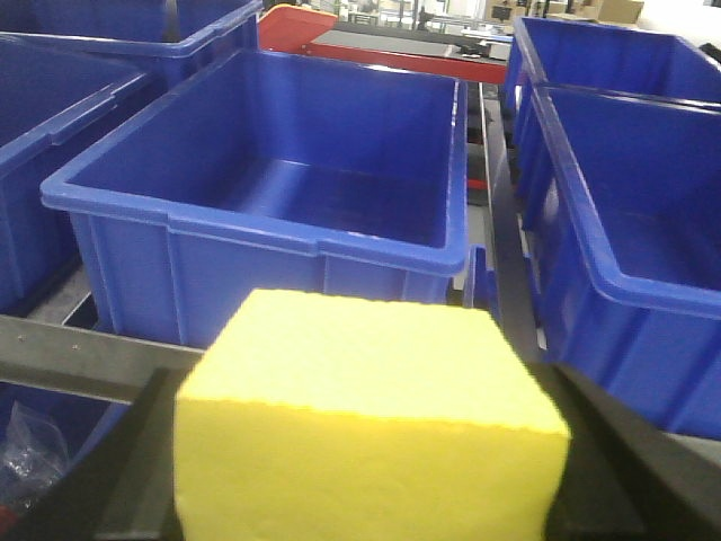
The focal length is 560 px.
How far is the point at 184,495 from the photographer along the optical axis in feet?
0.262

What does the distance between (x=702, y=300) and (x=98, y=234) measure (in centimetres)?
44.9

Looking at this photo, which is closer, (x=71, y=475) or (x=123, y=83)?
(x=71, y=475)

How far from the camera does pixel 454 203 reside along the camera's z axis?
1.594ft

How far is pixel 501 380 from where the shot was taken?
8.5cm

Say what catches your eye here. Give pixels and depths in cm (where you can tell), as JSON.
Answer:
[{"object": "blue bin", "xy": [283, 169], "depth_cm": 85.8}, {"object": "red crate", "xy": [295, 30]}, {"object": "yellow foam block", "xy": [366, 423], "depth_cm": 7.5}, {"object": "metal rail", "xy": [79, 355], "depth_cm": 54.9}]

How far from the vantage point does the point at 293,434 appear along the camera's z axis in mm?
76

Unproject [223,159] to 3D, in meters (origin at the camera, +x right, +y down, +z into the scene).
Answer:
(-0.172, -0.117, 0.708)

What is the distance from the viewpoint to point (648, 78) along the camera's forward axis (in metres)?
1.250

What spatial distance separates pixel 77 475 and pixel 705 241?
942 mm

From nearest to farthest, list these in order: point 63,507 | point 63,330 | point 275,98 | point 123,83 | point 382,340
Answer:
point 63,507, point 382,340, point 63,330, point 123,83, point 275,98

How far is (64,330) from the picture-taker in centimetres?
53.9

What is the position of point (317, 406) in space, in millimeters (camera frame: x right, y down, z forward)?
(-6, 21, 74)

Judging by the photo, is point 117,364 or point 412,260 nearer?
point 412,260

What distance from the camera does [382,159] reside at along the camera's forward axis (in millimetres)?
812

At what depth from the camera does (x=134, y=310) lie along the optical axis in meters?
0.518

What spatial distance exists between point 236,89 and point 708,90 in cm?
87.7

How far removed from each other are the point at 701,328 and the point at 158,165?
48.9cm
